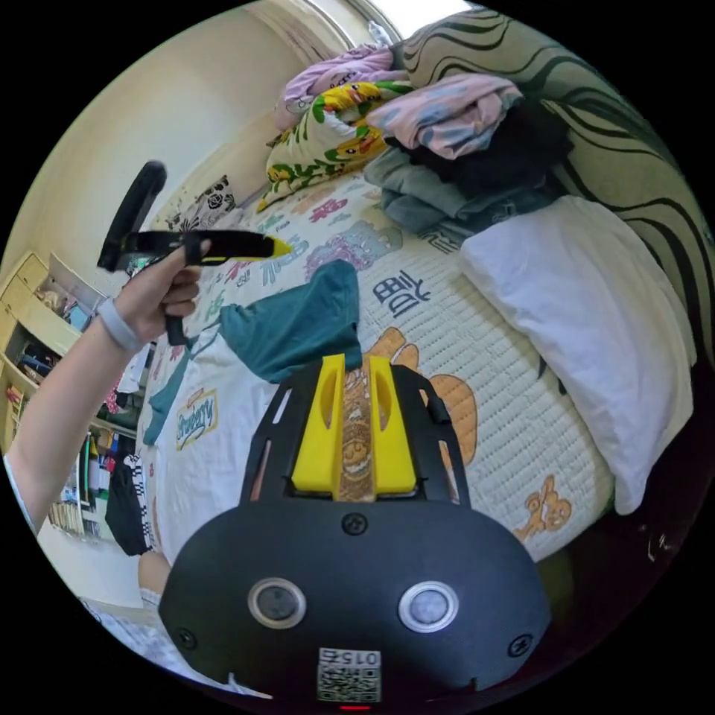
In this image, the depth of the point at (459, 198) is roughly 0.223 m.
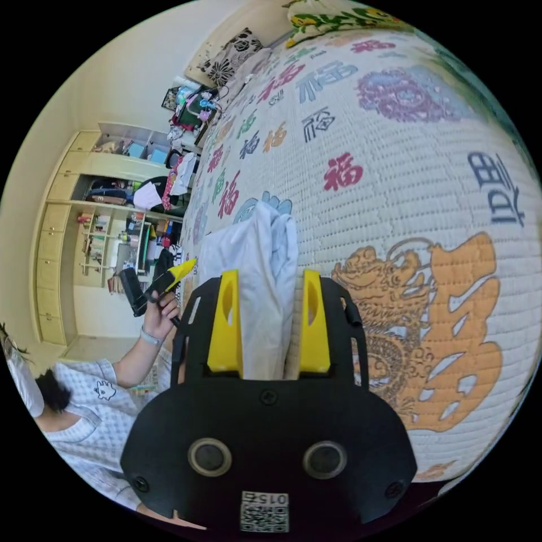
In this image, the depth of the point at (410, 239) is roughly 0.094 m.
